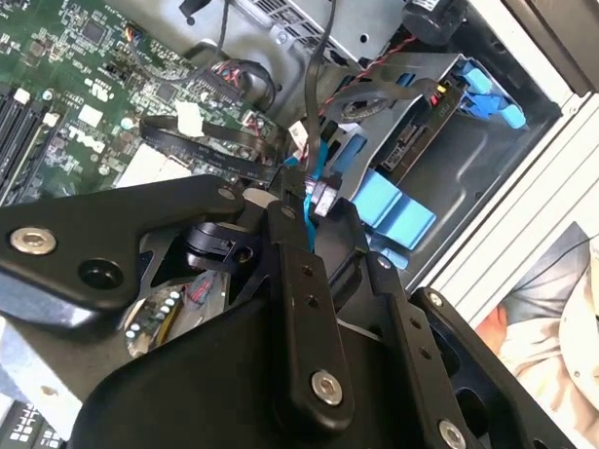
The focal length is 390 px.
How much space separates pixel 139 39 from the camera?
269mm

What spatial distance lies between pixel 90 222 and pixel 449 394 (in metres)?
0.079

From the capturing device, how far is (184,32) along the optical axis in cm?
28.5

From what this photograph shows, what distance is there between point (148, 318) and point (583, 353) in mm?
757

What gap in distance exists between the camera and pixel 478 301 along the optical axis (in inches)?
19.67

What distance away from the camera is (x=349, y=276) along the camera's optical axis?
0.394 ft

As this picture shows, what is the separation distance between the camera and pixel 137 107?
0.941 feet

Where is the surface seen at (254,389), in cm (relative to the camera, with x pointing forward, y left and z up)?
(6.7, 0.8, -2.8)

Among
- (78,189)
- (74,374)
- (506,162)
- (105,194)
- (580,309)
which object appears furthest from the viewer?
(580,309)

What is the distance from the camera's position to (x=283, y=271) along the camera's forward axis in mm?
88

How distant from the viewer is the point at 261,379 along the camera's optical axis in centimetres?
6.9

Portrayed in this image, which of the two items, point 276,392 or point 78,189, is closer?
point 276,392

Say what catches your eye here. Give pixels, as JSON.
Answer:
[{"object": "thin blue wire", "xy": [320, 162]}]

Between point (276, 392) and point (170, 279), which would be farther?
point (170, 279)

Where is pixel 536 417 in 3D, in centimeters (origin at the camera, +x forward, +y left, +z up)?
(8.6, -5.3, -4.3)

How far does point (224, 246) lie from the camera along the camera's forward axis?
104 millimetres

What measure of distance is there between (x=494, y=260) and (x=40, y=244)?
50.2 cm

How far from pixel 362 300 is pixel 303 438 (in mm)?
52
